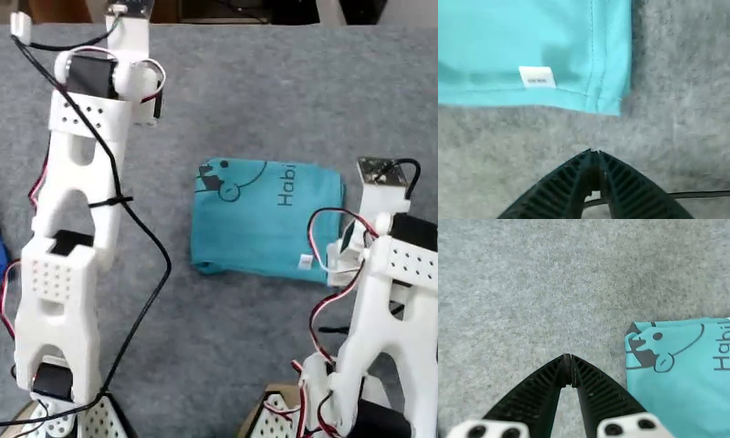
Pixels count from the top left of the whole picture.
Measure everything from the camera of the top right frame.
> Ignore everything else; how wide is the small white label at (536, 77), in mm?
11
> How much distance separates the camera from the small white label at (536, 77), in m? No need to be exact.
0.15
